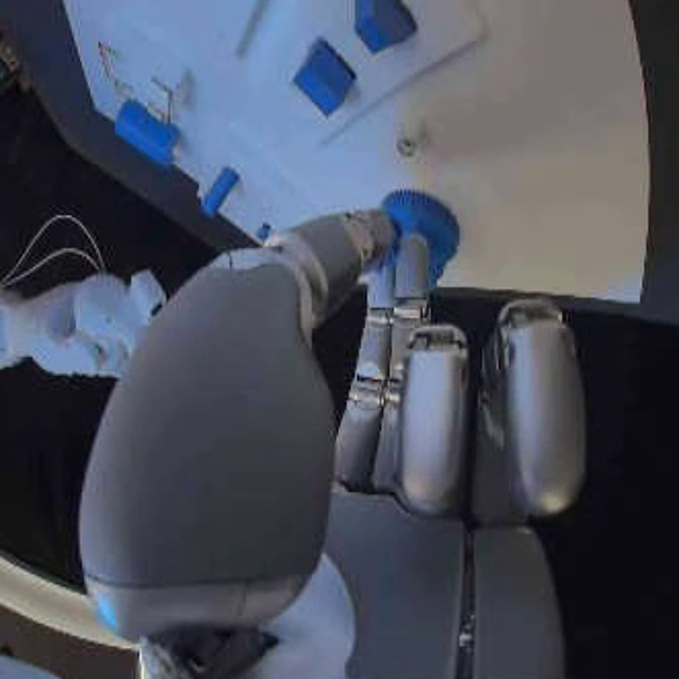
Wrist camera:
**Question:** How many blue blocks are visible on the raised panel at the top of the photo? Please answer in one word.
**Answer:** Two

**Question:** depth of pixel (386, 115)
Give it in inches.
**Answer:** 4.8 in.

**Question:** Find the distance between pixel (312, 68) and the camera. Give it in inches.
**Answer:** 3.6 in.

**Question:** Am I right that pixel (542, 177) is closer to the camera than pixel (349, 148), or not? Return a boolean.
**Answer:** True

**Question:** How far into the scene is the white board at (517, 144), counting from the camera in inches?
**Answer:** 3.9 in.

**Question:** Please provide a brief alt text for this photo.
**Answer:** Robotic hand gripping a blue gear

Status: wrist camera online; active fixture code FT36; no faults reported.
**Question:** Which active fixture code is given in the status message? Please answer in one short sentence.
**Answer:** The active fixture code is FT36.

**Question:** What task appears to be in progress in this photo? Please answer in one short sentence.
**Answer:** A robotic hand appears to be handling a blue gear at a white board.

